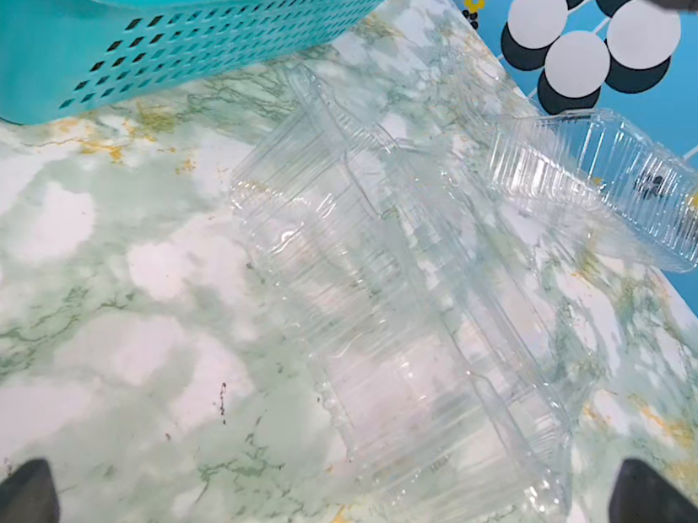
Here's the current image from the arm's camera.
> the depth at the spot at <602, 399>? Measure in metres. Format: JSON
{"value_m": 0.424}
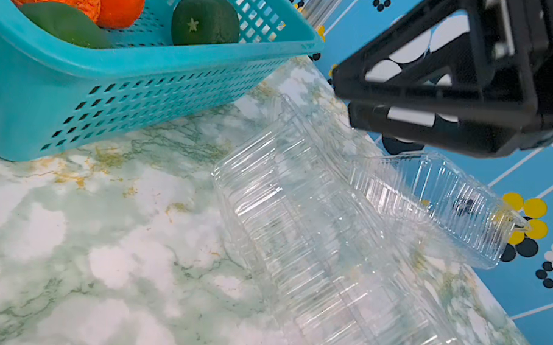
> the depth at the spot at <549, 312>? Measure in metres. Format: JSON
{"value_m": 0.673}
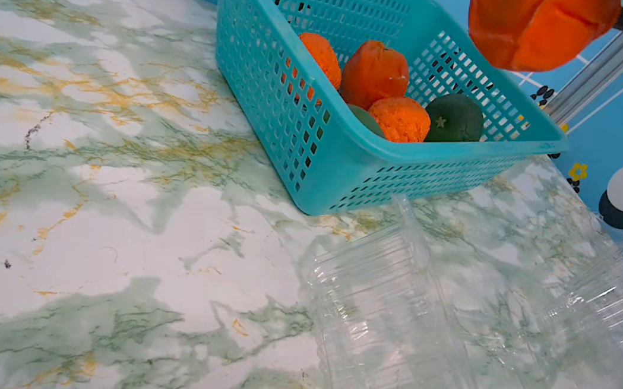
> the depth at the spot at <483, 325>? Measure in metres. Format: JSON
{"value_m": 0.367}
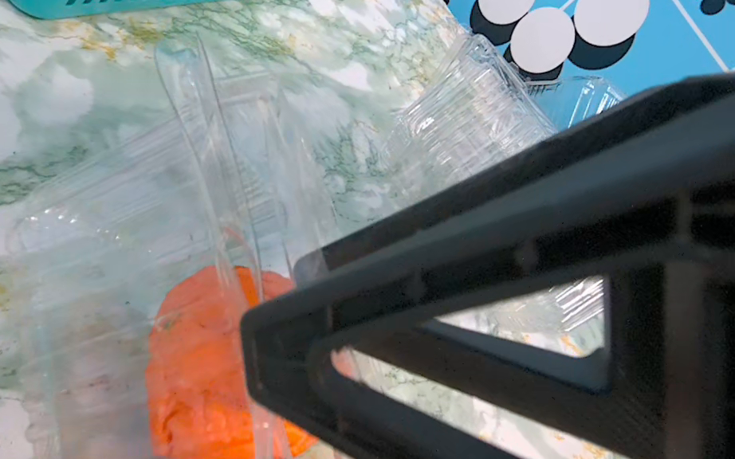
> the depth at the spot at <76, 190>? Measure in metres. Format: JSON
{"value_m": 0.205}
